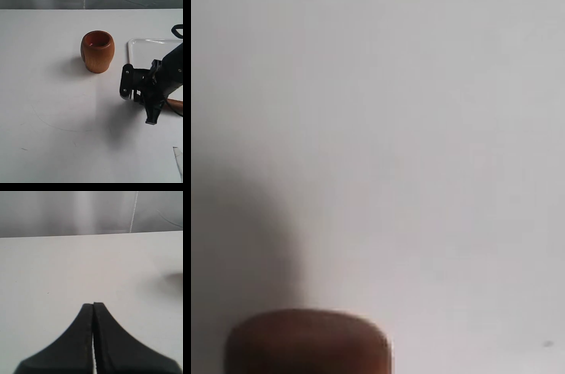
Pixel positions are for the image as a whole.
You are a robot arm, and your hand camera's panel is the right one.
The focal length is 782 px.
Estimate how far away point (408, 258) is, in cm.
13.4
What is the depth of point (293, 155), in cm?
12.4
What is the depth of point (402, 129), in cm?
12.8
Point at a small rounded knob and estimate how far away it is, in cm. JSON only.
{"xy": [308, 362], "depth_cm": 10.6}
